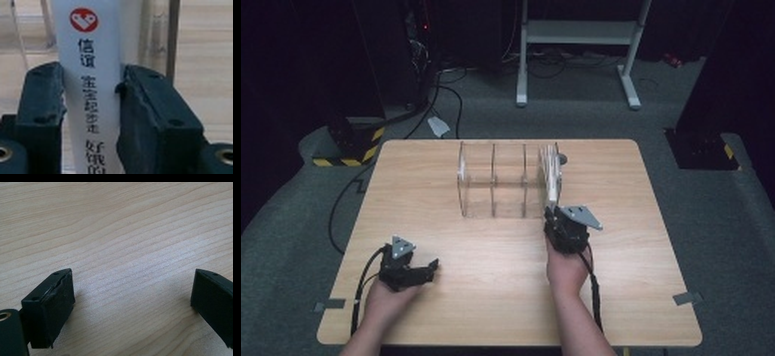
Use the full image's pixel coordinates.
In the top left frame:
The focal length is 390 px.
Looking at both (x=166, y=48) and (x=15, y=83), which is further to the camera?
(x=15, y=83)

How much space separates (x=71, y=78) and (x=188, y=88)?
15.4 cm

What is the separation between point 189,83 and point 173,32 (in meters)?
0.12

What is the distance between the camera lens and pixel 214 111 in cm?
22.8

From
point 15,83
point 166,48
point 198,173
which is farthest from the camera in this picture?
point 15,83

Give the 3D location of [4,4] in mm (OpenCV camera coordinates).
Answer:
(-54, -40, 180)

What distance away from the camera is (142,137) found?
8.6 centimetres

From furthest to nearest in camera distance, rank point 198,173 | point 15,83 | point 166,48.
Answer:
point 15,83 → point 166,48 → point 198,173

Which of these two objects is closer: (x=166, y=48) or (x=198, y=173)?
(x=198, y=173)

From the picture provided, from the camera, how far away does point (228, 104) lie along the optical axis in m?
0.23

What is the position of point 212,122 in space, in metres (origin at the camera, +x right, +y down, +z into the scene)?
(0.052, 0.020, 0.222)

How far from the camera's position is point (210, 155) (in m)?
0.07

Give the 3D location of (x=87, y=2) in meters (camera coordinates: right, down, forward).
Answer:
(-0.007, -0.019, 0.086)

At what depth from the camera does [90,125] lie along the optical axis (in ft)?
0.36

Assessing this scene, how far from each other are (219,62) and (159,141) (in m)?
0.19

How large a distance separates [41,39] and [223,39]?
130 millimetres

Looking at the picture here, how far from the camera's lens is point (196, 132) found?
77mm

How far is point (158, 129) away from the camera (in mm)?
77

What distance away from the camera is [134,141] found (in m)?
0.09

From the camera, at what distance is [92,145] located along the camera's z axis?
0.385ft

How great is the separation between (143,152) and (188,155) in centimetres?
1.1
